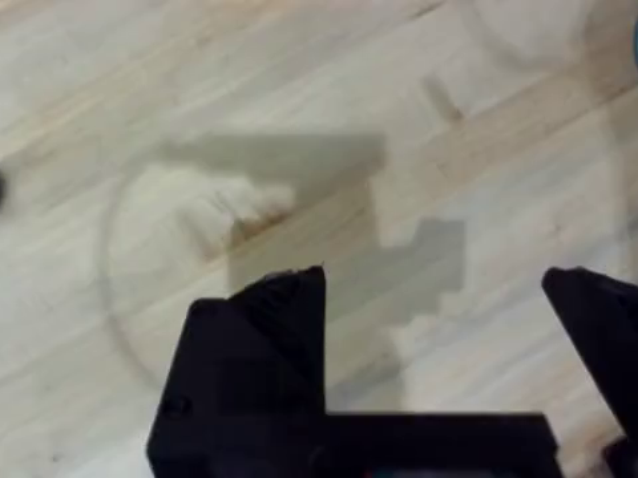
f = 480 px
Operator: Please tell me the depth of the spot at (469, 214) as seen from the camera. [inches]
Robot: 15.9 in
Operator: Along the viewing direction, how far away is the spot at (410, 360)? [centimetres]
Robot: 40.7 cm
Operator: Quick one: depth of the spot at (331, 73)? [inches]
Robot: 15.0 in
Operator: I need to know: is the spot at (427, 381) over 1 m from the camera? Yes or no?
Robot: no
